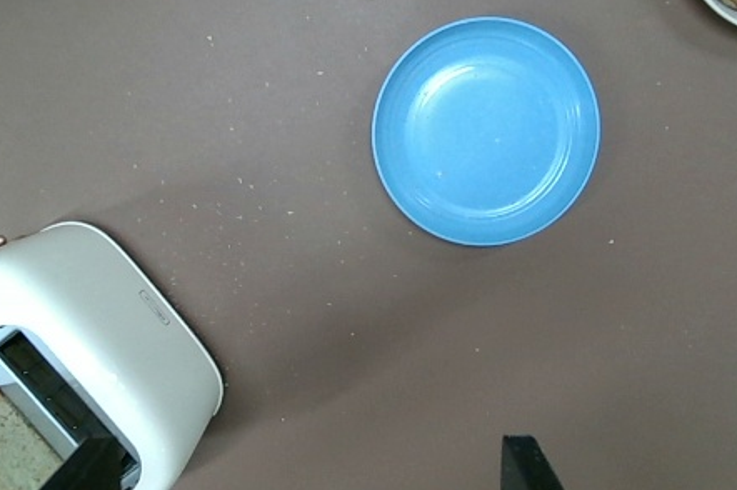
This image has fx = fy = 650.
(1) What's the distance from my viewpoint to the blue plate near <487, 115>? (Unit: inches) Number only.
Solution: 22.5
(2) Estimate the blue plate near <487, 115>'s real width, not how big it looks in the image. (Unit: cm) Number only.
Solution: 19.7
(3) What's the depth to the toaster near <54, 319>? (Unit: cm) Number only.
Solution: 44.7
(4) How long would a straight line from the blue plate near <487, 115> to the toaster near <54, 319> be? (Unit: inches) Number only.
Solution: 15.1
